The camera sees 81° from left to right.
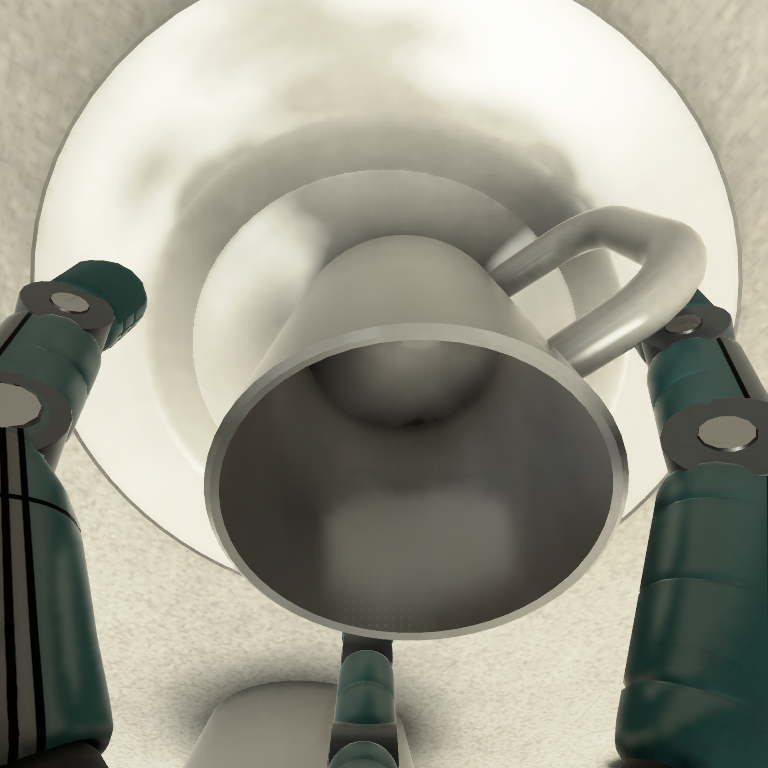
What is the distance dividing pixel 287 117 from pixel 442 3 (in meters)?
0.051

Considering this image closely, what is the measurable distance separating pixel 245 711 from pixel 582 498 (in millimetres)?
302

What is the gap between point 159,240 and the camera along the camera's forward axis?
5.88 inches

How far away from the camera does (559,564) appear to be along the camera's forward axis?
0.351 feet

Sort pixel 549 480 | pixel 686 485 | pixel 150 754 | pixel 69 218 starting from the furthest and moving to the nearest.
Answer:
pixel 150 754
pixel 69 218
pixel 549 480
pixel 686 485

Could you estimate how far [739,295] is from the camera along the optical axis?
15.4cm

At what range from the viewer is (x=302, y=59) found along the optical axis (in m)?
0.124

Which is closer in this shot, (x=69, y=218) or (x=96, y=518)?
(x=69, y=218)

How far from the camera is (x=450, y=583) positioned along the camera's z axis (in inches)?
4.90

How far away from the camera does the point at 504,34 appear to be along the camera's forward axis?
0.121 metres

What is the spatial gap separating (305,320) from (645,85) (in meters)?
0.119

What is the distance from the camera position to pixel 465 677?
1.001 ft

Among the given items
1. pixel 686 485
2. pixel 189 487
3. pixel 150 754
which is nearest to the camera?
pixel 686 485

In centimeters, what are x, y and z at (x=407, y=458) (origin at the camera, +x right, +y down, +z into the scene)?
(0.9, 2.9, 17.3)

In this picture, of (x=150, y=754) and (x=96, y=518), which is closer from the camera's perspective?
(x=96, y=518)

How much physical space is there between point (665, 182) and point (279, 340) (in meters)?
0.129

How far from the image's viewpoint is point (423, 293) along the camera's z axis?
88 millimetres

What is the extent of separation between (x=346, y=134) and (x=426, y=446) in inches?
4.45

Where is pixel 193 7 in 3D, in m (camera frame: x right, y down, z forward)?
(-0.050, -0.100, 0.117)

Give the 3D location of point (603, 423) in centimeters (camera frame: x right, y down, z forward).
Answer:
(4.0, 0.7, 8.2)

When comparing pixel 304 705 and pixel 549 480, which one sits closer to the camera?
pixel 549 480

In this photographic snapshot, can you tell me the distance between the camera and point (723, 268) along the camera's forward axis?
0.150 meters
